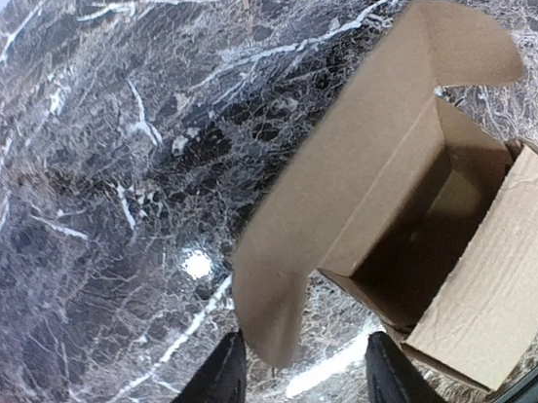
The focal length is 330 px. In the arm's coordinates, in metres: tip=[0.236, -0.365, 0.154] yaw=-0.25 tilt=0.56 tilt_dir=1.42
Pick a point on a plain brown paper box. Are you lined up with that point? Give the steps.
Plain brown paper box: pixel (447, 176)
Where the gripper would land: (320, 273)
Error right in the image: about 0.092 m
Error up in the image: about 0.066 m
Image right, in the arm's axes = (cos(yaw), sin(yaw)) = (cos(-0.25), sin(-0.25)) = (0.969, -0.247)
Image up, in the arm's axes = (-sin(yaw), cos(yaw)) = (0.247, 0.969)
Move = error right * image right + error up * image up = 0.092 * (0.969, -0.247) + 0.066 * (0.247, 0.969) = (0.105, 0.041) m
Target = tip + move = (0.236, -0.365) + (0.105, 0.041) = (0.341, -0.324) m
Distance to move = sqrt(0.105^2 + 0.041^2) = 0.113 m
Lined up (within 0.02 m)? 0.113 >= 0.02, so no
